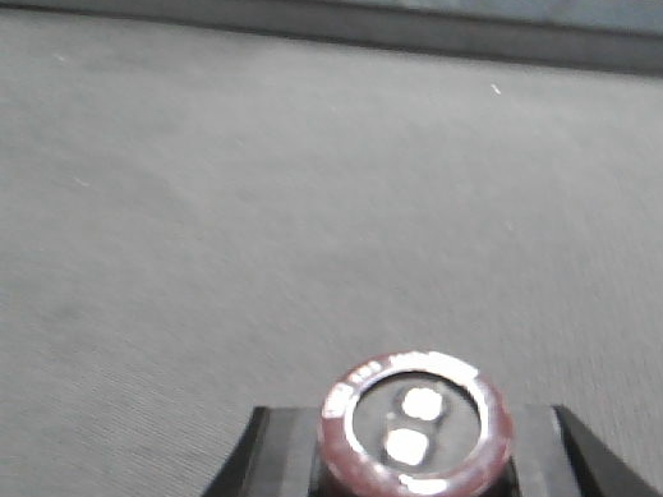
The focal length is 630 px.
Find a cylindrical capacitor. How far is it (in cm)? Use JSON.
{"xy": [415, 432], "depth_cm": 9.9}
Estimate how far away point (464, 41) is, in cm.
65.5
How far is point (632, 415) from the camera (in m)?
0.256
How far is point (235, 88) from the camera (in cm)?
51.6
